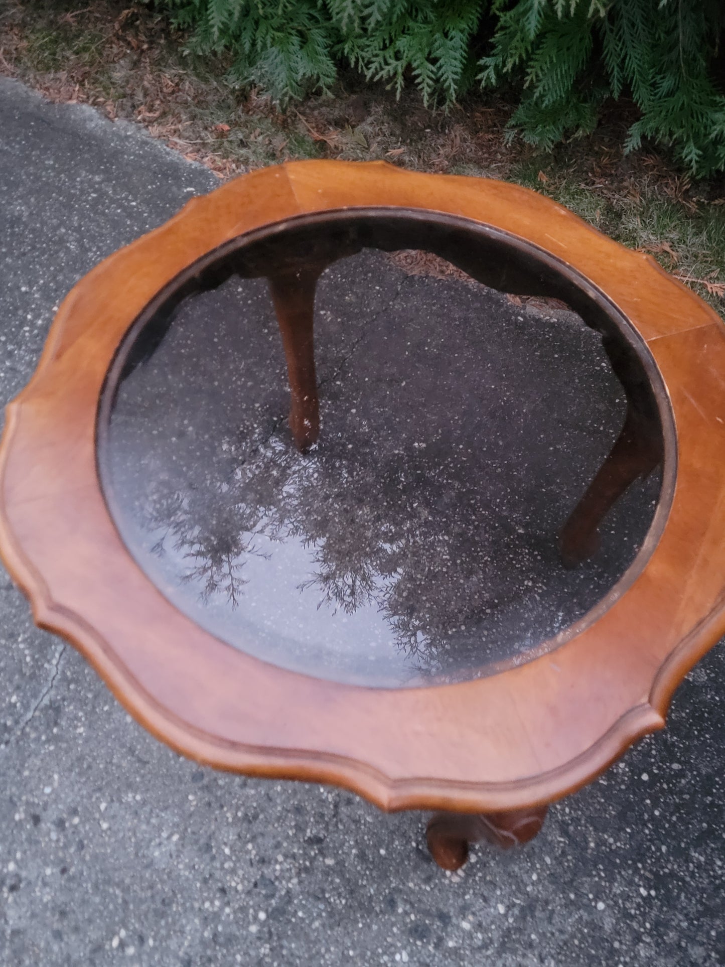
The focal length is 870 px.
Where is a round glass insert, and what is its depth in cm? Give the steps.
Pixel: (385, 454)
Endpoints: (99, 431), (659, 474)
Apparent size = √((659 − 99)² + (474 − 431)²) = 562 px
Physical size ≈ 48.0 cm
Distance from the camera = focal length × physical size ÷ apparent size = 870 × 48.0 ÷ 562 = 74.3 cm
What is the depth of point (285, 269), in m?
0.800
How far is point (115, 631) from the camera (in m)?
0.581
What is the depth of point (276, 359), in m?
0.819
